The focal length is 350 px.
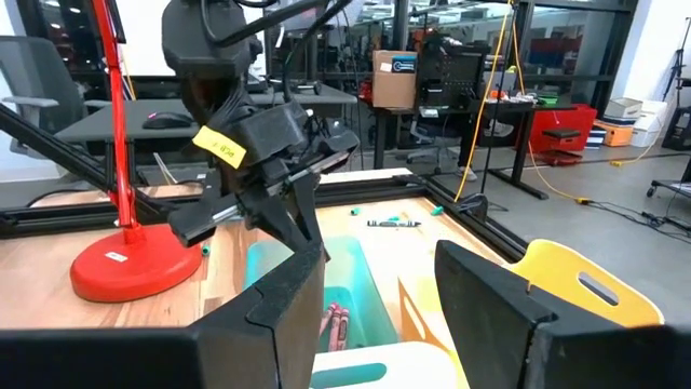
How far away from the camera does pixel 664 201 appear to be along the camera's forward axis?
2893 millimetres

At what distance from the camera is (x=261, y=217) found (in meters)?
0.30

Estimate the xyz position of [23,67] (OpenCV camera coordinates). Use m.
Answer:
(-1.993, -0.764, 2.099)

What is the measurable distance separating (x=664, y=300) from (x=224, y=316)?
235.2cm

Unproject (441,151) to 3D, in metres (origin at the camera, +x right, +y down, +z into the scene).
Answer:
(0.921, -0.441, 3.651)

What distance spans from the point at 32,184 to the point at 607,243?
4.19 meters

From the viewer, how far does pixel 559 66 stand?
422.8cm

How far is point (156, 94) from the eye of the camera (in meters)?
2.88

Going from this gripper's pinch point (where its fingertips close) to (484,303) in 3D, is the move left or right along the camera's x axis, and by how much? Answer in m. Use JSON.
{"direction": "right", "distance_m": 0.018}

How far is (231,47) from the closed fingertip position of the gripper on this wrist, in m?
0.22

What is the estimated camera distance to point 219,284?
436 millimetres

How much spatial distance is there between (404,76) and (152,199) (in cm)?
195.3

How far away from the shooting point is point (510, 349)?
0.07 m

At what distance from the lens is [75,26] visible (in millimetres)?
2871

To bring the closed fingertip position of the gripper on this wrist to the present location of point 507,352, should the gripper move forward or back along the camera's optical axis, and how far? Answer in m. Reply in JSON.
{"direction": "back", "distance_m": 0.043}

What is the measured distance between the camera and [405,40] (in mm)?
3455

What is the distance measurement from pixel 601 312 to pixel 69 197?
851mm

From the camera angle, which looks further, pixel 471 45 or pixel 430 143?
pixel 430 143

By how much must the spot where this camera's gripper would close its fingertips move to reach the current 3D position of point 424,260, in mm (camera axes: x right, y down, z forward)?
(92, 77, 390)

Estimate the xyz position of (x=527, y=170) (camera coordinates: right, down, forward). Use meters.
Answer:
(1.790, -0.246, 3.575)

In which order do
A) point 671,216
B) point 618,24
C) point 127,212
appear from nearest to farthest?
point 127,212 < point 671,216 < point 618,24

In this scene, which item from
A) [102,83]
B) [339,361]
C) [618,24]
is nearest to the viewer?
[339,361]

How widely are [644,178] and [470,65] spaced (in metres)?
2.53

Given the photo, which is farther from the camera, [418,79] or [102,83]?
[102,83]

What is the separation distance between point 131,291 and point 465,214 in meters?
0.50

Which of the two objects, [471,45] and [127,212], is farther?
[471,45]

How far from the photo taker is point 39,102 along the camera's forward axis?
2001mm
